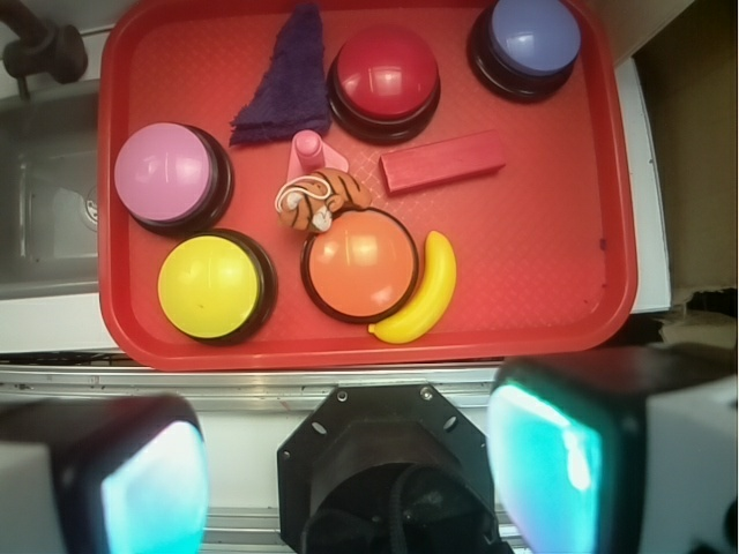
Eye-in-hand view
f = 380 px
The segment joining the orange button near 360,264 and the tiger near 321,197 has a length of 2.0 inches.
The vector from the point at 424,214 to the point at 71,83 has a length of 12.3 inches.
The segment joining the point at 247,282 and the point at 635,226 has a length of 12.3 inches.
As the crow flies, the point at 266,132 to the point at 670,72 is 13.4 inches.
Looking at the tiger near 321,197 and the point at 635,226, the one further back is the point at 635,226.
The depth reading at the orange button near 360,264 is 10.0 inches.
